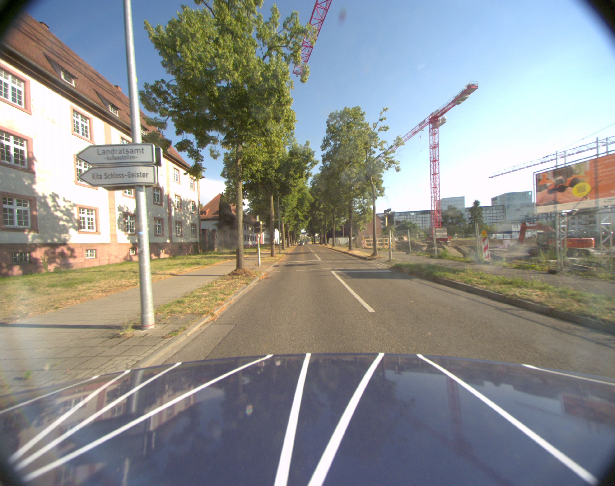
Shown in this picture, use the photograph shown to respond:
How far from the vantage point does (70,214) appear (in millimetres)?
14054

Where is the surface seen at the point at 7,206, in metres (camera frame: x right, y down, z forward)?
(-15.58, -2.01, 11.18)

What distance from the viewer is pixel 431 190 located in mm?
74383

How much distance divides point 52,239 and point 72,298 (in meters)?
10.6

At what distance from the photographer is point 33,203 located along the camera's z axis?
1216cm

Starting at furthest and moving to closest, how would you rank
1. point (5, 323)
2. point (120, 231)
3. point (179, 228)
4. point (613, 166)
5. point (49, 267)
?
point (179, 228) > point (120, 231) > point (49, 267) > point (613, 166) > point (5, 323)

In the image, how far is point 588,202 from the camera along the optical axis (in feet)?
28.4

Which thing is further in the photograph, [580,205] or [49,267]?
[49,267]

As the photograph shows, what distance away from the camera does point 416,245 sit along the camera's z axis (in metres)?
41.8

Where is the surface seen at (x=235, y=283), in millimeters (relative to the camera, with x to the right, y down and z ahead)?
(-2906, 1534, 8632)

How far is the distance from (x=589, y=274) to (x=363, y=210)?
1922cm

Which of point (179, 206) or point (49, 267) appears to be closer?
point (49, 267)

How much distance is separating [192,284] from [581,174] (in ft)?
53.9

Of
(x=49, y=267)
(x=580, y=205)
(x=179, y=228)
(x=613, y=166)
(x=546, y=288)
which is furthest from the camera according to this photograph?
(x=179, y=228)

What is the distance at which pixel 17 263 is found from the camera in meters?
11.5

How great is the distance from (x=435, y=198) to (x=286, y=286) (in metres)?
79.6

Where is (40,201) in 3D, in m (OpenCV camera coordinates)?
(-15.48, -2.54, 12.45)

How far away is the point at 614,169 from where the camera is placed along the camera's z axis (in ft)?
26.0

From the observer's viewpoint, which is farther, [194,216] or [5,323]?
[194,216]

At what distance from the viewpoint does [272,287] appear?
858 centimetres

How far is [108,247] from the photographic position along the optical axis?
16674mm

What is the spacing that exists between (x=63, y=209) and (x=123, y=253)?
5.24 meters

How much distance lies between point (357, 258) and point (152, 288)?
1426cm
